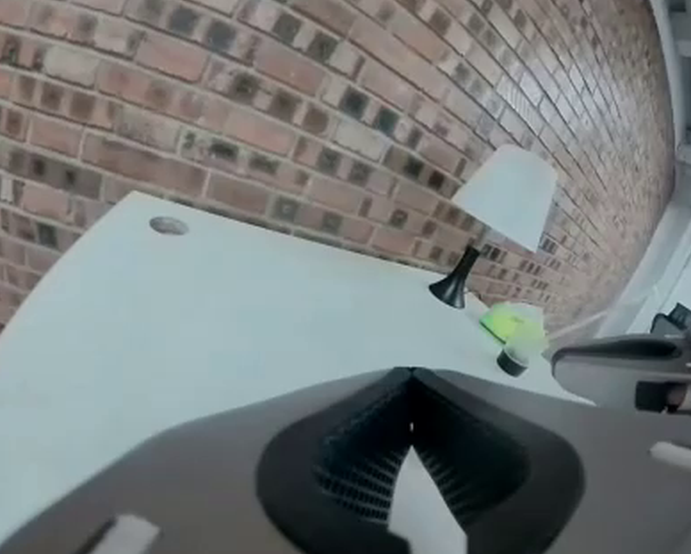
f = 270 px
**Determine the additional camera distance of the spot at pixel column 506, row 86 over the spot at pixel column 257, row 287. Reply in plain English.**
Estimated 121 mm.

**Determine the additional camera distance of the spot at pixel column 390, row 289 over the spot at pixel column 187, row 328. Reply in plain English.**
Estimated 263 mm.

**the depth at the spot at pixel column 365, row 2? Reply in plain English.**
Depth: 328 mm.

**What distance is the spot at pixel column 241, row 54 from the camera at? Reply in plain English.**
Estimated at 342 mm.

**Tell me how far into the scene the spot at pixel column 463, row 2 sits, measured from the camera. Reply in plain English.**
About 345 mm from the camera.

**Measure how far the spot at pixel column 257, row 287 and the spot at pixel column 390, row 289 are from each other. Reply in plain English.**
257 mm or so.

**Can you estimate how far the spot at pixel column 187, row 328 is from the spot at pixel column 463, row 2? Reply in plain English.**
I'd say 726 mm.

